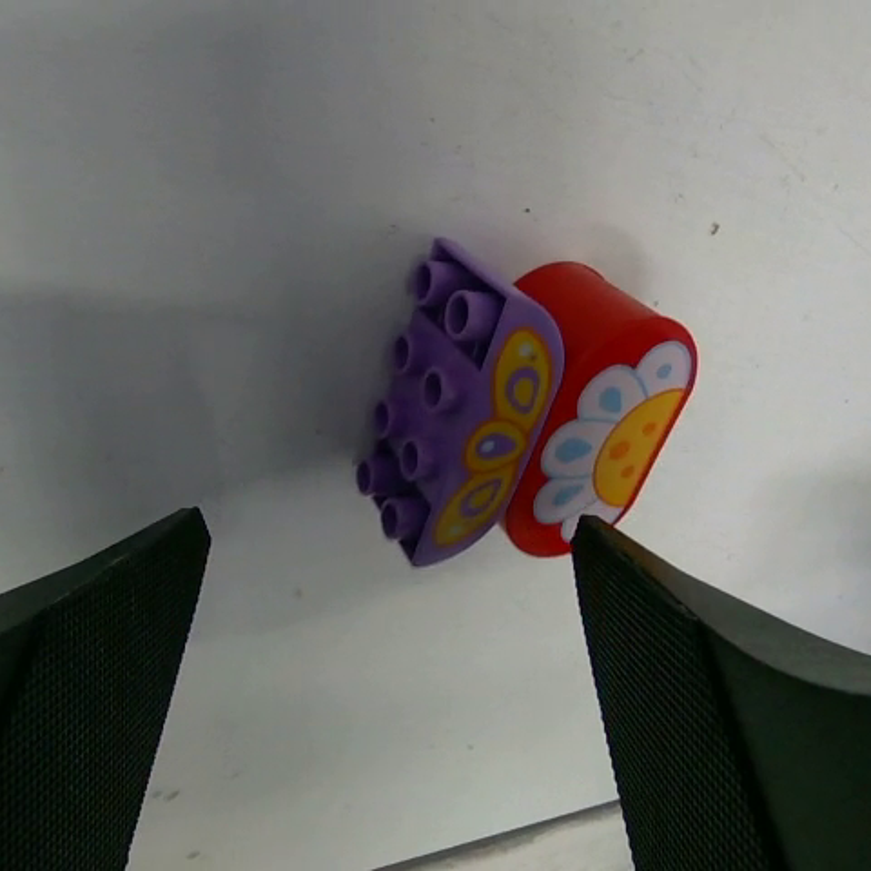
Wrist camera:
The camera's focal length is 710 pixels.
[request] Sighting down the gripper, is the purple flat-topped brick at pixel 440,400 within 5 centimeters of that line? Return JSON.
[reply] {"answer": true}
